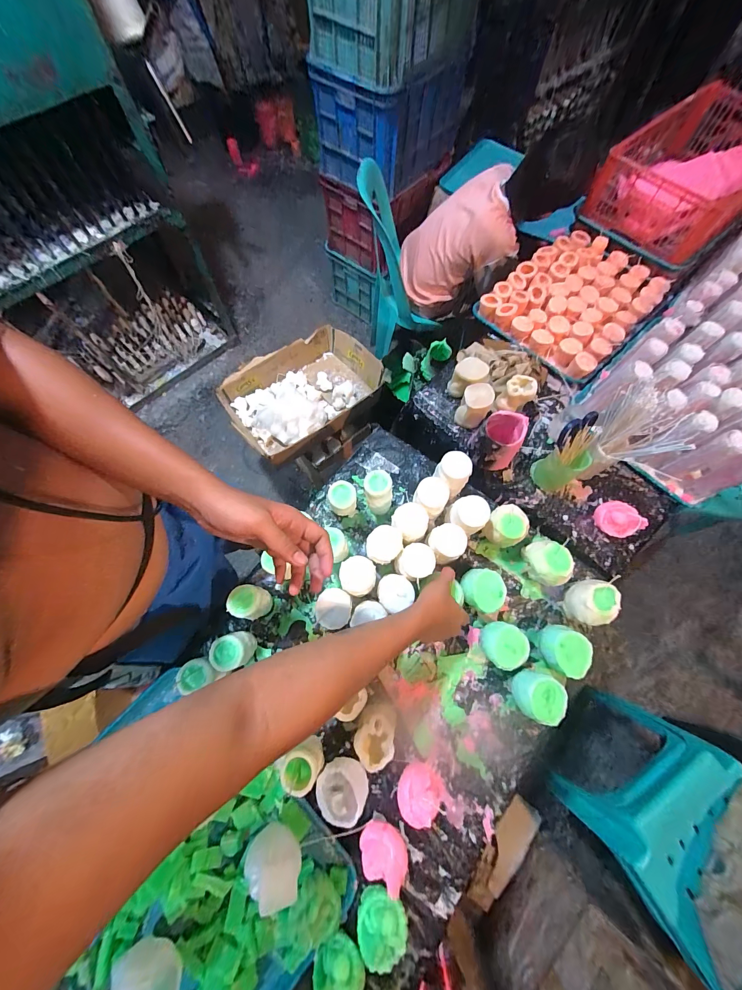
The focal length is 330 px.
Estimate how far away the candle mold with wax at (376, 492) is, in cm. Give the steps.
Endpoints: (377, 469), (378, 515)
Actual span ~ 8.9 cm
Span in the image = sqrt((378 - 377)**2 + (515 - 469)**2) = 46 px
Distance = focal length * actual span / span in the image = 330 * 8.9 / 46 = 63.8 cm
